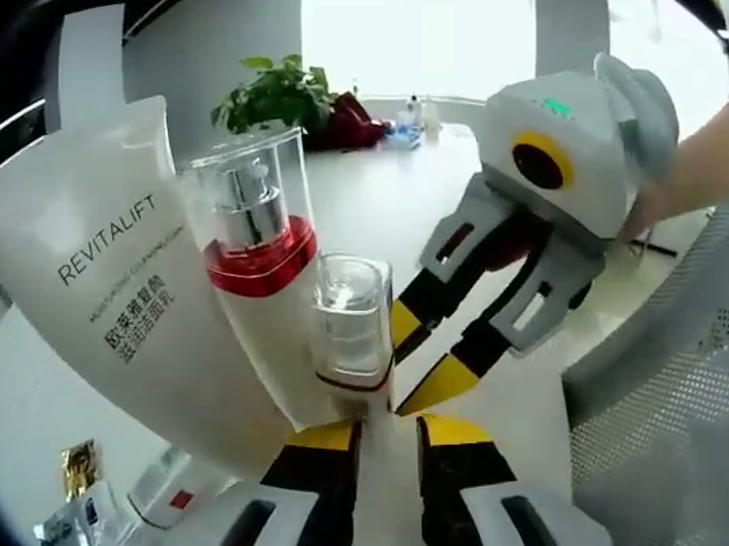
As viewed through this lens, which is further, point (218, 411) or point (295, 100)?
point (295, 100)

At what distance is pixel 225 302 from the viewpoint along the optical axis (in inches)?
3.56

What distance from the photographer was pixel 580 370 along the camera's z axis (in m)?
0.161

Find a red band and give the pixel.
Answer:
[265,273]

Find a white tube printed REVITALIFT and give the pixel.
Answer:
(108, 273)

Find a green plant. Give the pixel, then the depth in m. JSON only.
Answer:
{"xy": [276, 96], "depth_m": 0.644}

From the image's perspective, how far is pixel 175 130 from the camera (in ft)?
7.477

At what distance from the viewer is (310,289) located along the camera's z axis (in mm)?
98

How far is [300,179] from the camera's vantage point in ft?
1.933

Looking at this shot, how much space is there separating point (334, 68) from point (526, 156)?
7.846 ft

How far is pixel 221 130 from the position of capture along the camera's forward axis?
7.420ft

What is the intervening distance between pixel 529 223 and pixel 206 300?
15.3 centimetres

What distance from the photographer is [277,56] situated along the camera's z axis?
179.6cm

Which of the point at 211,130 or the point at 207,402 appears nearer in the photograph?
the point at 207,402

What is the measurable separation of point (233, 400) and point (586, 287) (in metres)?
0.155

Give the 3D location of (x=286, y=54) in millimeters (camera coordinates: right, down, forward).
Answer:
(-678, -1801, 1788)

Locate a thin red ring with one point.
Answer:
(353, 384)

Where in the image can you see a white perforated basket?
(702, 368)

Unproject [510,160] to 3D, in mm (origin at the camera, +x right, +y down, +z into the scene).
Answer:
(59, -47, 99)

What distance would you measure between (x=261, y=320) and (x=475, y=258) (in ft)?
0.363

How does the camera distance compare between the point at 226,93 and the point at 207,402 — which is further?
the point at 226,93

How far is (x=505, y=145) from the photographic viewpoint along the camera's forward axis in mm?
94
